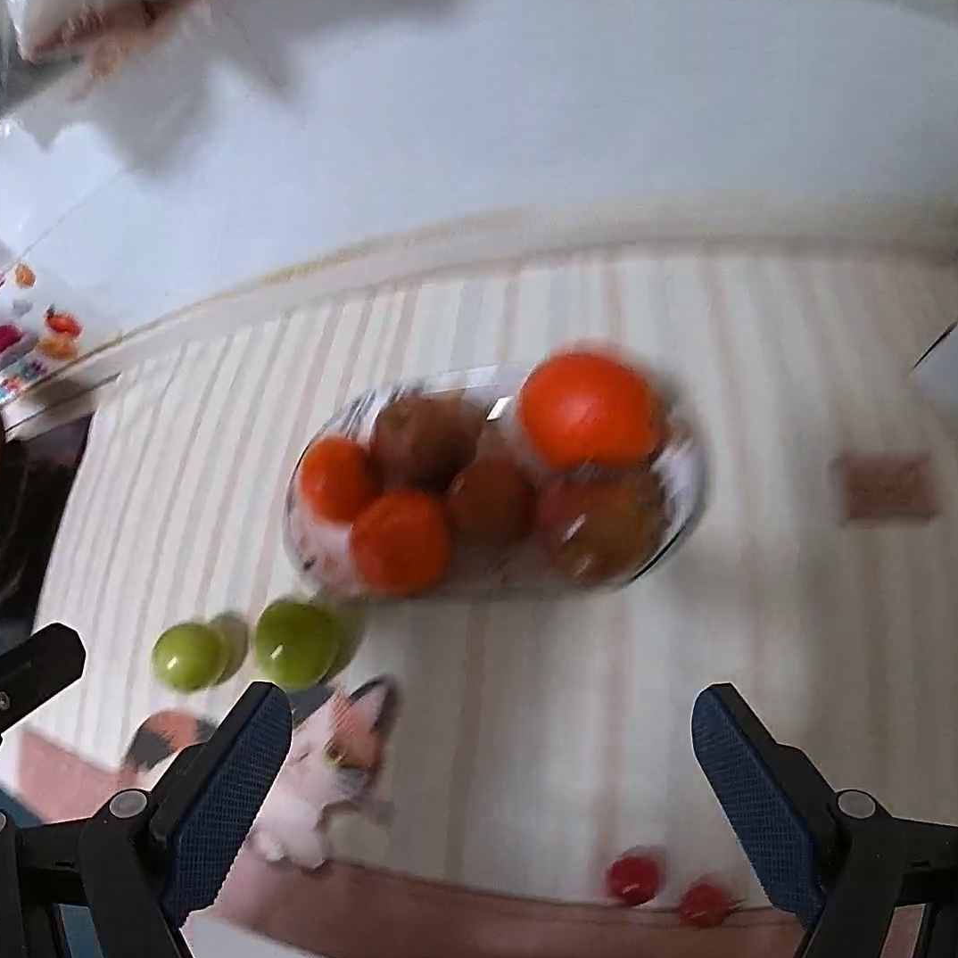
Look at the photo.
The real width of the large orange at [584, 408] is roughly 8.2 centimetres.
The distance from the camera to the large orange at [584, 408] is 29.0 centimetres.
